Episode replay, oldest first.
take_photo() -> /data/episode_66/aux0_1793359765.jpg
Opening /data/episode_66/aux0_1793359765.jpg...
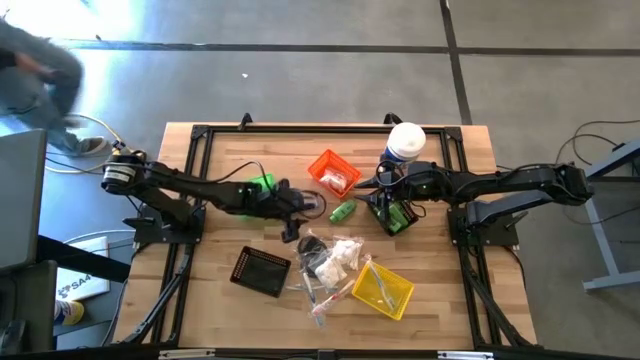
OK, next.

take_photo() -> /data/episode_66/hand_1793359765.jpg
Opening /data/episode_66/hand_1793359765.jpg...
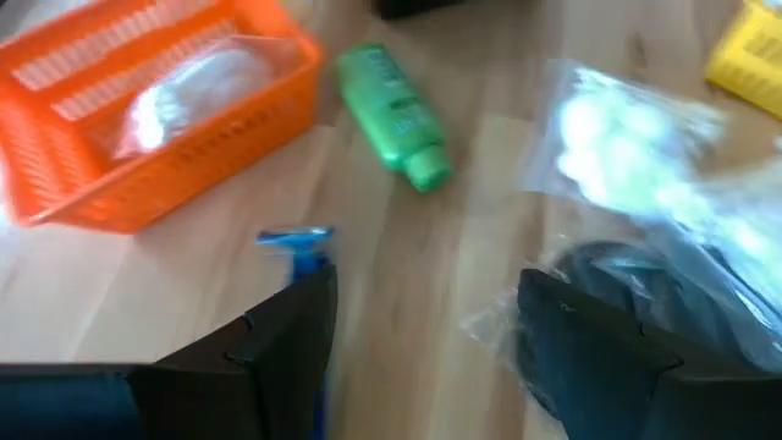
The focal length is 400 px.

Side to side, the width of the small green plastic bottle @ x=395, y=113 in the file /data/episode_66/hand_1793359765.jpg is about 4 cm.
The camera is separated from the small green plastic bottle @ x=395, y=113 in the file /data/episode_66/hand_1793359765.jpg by 22 cm.
